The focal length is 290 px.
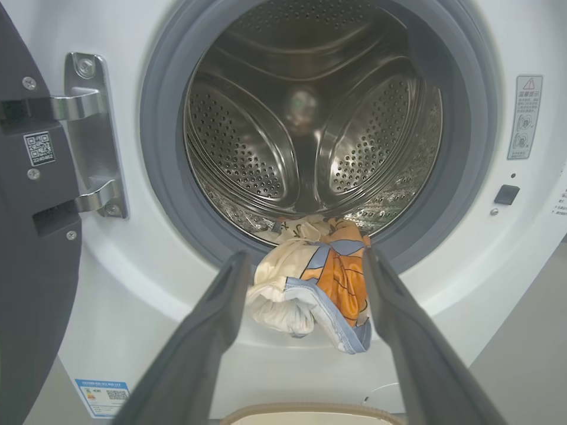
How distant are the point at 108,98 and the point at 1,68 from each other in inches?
2.89

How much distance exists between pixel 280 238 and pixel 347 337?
0.165 m

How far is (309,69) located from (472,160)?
354mm

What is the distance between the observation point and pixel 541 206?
0.282 metres

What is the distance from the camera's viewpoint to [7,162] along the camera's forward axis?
181 millimetres

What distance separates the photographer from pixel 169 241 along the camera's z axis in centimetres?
31.0

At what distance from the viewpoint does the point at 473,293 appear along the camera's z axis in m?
0.342

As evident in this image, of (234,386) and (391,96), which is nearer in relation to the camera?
(234,386)

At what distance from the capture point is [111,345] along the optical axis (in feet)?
1.182

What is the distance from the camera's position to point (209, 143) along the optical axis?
618 mm

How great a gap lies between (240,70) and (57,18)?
1.169 ft

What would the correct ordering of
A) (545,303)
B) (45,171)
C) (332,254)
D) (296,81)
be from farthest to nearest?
(545,303), (296,81), (332,254), (45,171)

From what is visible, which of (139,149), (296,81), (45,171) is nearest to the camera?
(45,171)

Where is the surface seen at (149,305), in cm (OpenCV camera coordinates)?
(-14.5, 10.2, 33.0)

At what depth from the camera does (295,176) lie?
0.649 meters

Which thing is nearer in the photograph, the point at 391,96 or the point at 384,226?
the point at 384,226

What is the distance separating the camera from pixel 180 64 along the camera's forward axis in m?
0.224

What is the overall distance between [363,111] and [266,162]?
232 millimetres

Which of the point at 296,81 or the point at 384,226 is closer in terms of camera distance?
the point at 384,226

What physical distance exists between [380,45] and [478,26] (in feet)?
0.988

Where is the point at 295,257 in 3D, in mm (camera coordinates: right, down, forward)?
(15, 54, 347)

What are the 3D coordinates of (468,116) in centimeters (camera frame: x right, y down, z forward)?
(17.6, -9.2, 25.4)

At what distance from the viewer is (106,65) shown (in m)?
0.225
